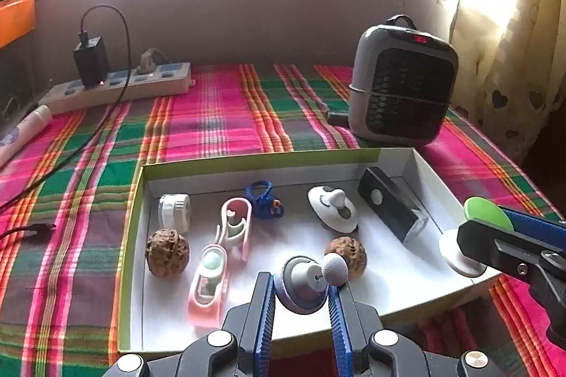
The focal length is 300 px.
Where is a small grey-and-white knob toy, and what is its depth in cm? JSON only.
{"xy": [307, 281], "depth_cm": 10.7}
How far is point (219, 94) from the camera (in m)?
0.39
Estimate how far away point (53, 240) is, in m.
0.18
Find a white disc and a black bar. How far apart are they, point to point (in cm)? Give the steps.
White disc: at (332, 208), depth ≈ 21.5 cm
Black bar: at (391, 210), depth ≈ 23.0 cm
Gap across the image ≈ 4.8 cm
Depth gap = 23.0 − 21.5 = 1.5 cm
Distance = √(gap across the image² + depth gap²) = √(4.8² + 1.5²) = 5.0 cm
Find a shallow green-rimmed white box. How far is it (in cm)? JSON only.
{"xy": [252, 163], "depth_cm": 23.3}
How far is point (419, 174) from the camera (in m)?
0.26
